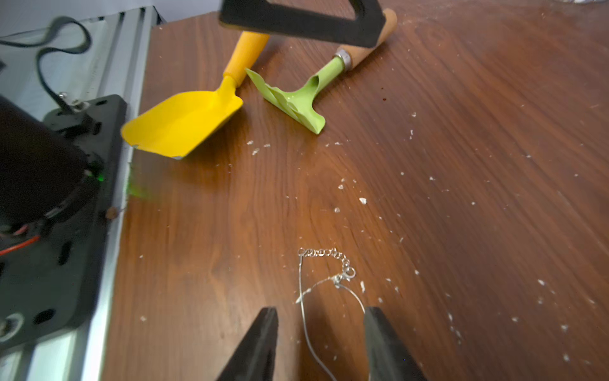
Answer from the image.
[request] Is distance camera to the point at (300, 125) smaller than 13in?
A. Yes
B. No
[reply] A. Yes
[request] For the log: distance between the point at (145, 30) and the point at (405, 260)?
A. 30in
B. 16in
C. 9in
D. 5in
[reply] B. 16in
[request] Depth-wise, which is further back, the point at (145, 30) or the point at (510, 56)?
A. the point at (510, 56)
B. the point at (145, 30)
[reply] B. the point at (145, 30)
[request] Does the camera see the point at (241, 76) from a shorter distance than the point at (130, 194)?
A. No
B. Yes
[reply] A. No
